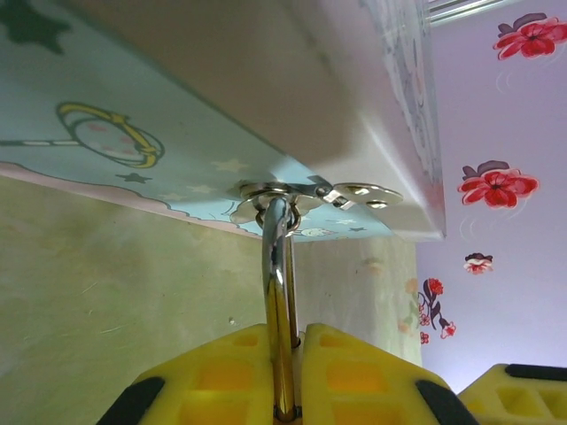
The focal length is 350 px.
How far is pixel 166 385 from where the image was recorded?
0.202 ft

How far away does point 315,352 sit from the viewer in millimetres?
74

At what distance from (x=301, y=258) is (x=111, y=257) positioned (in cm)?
11.6

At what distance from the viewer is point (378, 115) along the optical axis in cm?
5.0

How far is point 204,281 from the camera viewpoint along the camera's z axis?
121 mm

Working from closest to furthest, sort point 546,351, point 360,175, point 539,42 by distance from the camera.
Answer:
point 360,175 < point 546,351 < point 539,42

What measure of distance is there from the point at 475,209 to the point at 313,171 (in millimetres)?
650

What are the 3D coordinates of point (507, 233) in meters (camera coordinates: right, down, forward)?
(0.383, 0.036, 0.591)

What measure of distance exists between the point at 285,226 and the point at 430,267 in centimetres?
63.2

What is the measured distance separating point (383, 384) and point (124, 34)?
6.9 centimetres

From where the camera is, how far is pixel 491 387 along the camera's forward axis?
0.115m

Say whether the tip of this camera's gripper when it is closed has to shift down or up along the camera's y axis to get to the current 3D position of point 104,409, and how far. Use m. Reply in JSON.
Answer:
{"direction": "down", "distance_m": 0.019}

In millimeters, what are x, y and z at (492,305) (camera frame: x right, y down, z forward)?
(353, 159, 584)

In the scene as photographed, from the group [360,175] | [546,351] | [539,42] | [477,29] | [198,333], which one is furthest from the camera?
[477,29]

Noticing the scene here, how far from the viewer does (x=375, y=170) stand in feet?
0.212

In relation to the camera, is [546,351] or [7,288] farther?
[546,351]

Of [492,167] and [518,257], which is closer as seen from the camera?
[518,257]

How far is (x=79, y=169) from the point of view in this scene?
0.209ft

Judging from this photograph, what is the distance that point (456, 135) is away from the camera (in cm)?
65.3

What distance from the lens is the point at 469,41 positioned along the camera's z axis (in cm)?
66.8

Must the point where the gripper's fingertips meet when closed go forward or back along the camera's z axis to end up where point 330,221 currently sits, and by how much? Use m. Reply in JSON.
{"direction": "forward", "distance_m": 0.022}

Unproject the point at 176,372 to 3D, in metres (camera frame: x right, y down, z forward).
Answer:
(-0.020, 0.031, 0.066)

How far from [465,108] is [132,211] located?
27.74 inches

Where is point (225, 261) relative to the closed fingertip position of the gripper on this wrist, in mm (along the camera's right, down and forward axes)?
(-23, -11, 38)

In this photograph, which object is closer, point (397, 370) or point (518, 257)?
point (397, 370)

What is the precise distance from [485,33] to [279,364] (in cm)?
79.3

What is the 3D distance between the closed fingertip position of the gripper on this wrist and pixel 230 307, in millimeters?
44
